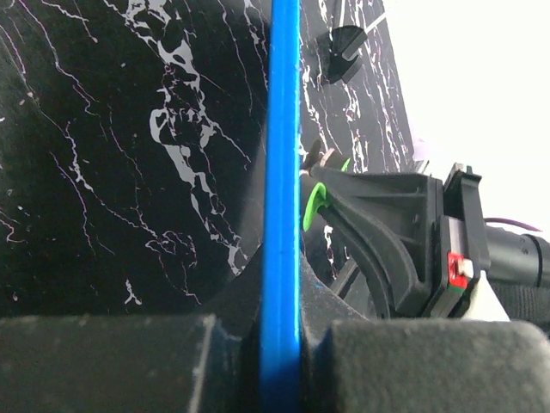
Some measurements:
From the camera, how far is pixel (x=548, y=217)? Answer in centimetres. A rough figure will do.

67cm

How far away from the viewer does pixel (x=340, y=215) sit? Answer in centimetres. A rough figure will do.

24cm

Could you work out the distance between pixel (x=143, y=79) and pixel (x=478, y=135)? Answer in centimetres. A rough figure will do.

64cm

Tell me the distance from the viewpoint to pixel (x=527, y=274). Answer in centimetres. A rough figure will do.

19cm

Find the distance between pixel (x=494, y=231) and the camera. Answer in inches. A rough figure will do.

8in

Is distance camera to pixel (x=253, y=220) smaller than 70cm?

yes

